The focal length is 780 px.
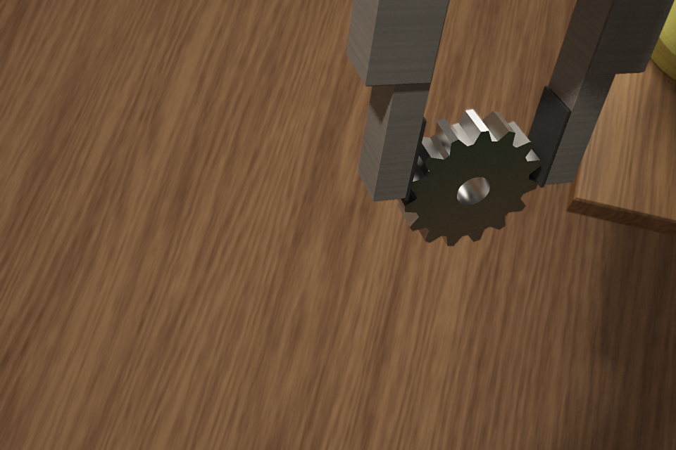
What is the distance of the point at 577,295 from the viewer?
1.578 m

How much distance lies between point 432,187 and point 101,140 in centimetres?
153.3

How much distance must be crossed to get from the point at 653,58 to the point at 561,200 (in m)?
0.932

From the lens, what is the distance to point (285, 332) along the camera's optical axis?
1.548 meters

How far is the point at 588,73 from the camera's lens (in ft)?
0.904

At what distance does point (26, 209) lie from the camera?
164.8 centimetres

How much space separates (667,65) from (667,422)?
964mm

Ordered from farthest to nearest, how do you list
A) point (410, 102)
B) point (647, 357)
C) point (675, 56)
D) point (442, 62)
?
point (442, 62)
point (647, 357)
point (675, 56)
point (410, 102)

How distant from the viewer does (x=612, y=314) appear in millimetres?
1563

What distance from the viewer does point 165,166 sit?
1688mm

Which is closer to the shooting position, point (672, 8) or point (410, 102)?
point (410, 102)

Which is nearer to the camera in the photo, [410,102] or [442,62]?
[410,102]

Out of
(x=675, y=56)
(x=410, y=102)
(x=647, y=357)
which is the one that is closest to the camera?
(x=410, y=102)

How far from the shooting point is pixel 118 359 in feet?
5.007

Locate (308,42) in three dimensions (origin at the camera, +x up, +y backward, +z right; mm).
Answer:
(425, -1812, -70)

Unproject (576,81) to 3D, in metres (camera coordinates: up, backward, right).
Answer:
(0.052, -0.281, 0.086)

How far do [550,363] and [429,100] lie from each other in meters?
0.633

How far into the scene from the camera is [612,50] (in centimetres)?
27.0

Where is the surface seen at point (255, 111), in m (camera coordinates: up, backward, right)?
(0.254, -1.741, -0.185)

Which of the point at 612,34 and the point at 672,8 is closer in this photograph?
the point at 612,34

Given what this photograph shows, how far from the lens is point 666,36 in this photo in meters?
0.725

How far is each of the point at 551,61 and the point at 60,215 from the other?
1.142 m
